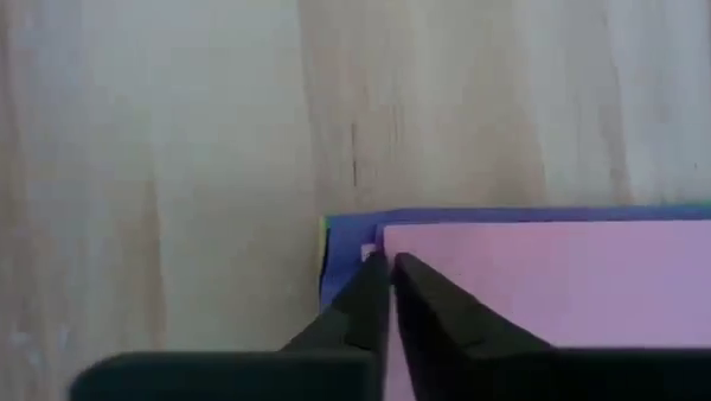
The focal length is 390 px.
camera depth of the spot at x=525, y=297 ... 127 mm
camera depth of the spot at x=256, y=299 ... 113 mm
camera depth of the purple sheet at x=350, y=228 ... 114 mm
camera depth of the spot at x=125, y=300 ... 104 mm
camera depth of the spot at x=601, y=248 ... 135 mm
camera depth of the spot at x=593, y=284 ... 133 mm
